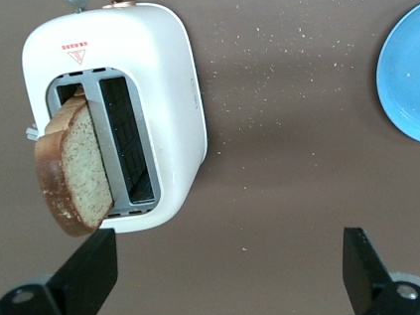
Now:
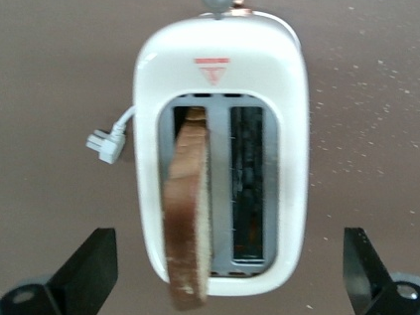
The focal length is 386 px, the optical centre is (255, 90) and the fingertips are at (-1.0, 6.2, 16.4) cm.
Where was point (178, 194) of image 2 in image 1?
[45, 144]
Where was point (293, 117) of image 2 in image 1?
[147, 80]
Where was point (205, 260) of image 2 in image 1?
[86, 196]
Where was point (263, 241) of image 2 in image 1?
[151, 184]
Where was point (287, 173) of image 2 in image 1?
[152, 124]
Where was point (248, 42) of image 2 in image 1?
[100, 26]
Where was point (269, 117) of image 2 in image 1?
[129, 83]
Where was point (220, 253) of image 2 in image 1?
[119, 198]
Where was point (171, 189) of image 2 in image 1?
[40, 142]
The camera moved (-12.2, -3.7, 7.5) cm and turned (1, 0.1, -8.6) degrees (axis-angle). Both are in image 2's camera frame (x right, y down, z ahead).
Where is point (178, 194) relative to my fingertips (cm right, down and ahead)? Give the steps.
Same point in image 1: (45, 144)
Lens distortion: small
Without the rotation = (45, 144) rotated by (-1, -0.1, 8.6) degrees = (37, 119)
Parallax in x = 37 - 178 = -141 px
Pixels from centre = 37 - 255 = -218 px
Depth = (focal length × move right - pixels from centre × move ahead) / parallax = (386 × (-12.2) - (-218) × 7.5) / (-141) = (-4709.2 - (-1635)) / (-141) = -3074.2 / (-141) = 21.8 cm
Right of the camera = (x - centre x) × depth / focal length = (178 - 255) × 21.8 / 386 = -4.3 cm
Down from the camera = (y - centre y) × depth / focal length = (194 - 90) × 21.8 / 386 = 5.9 cm
Offset = (right, down, depth) - fingertips = (-4.3, 5.9, 21.8) - (-1.0, 6.2, 16.4) = (-3.3, -0.3, 5.4) cm
Would closing now pinch that exact spot? no
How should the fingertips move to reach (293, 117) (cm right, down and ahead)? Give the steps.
Same point in image 1: (147, 80)
Lens distortion: small
Without the rotation = (147, 80) rotated by (-1, -0.1, 8.6) degrees = (149, 71)
Parallax in x = 149 - 293 = -144 px
Pixels from centre = 149 - 255 = -106 px
Depth = (focal length × move right - pixels from centre × move ahead) / parallax = (386 × (-12.2) - (-106) × 7.5) / (-144) = (-4709.2 - (-795)) / (-144) = -3914.2 / (-144) = 27.2 cm
Right of the camera = (x - centre x) × depth / focal length = (293 - 255) × 27.2 / 386 = 2.7 cm
Down from the camera = (y - centre y) × depth / focal length = (117 - 90) × 27.2 / 386 = 1.9 cm
Offset = (right, down, depth) - fingertips = (2.7, 1.9, 27.2) - (-1.0, 6.2, 16.4) = (3.7, -4.3, 10.8) cm
Would closing now pinch that exact spot? no
